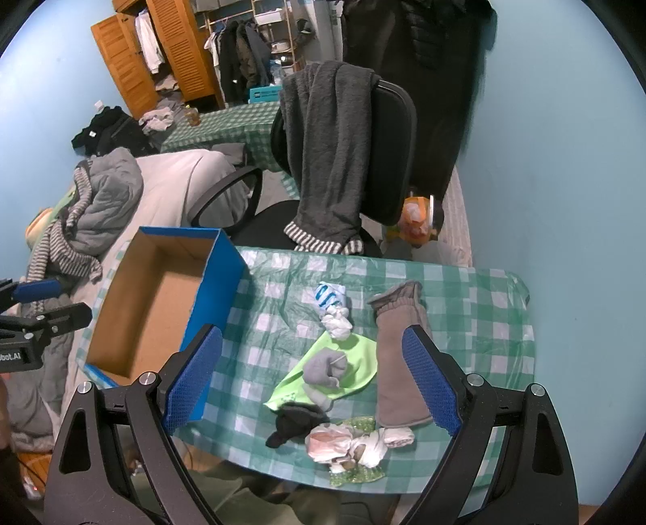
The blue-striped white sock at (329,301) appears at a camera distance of 36.1 cm.
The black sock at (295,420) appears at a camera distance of 28.8 cm.
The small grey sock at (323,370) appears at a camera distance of 30.8 cm.
